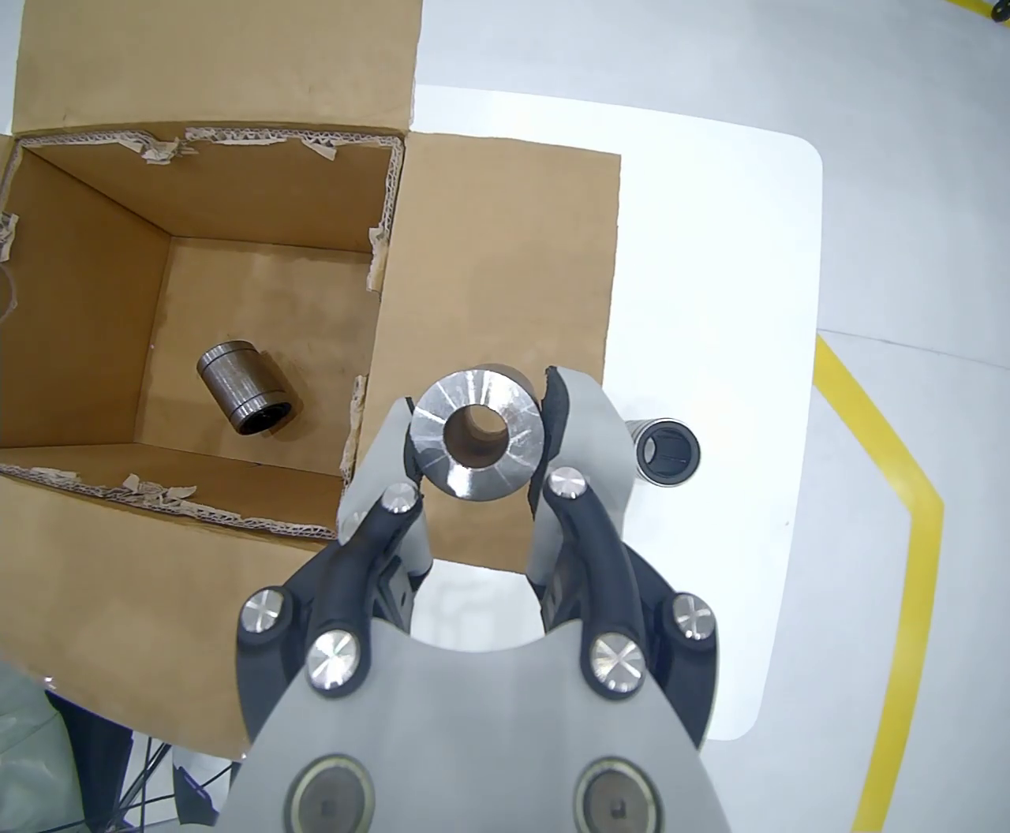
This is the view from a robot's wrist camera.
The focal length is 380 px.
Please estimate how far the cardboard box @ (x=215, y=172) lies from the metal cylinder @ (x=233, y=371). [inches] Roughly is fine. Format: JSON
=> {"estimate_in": 6}
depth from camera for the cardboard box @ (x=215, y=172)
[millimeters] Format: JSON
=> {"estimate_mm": 256}
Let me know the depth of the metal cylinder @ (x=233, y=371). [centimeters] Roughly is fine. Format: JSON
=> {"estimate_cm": 31}
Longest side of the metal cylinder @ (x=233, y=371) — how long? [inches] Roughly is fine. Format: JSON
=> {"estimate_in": 3}
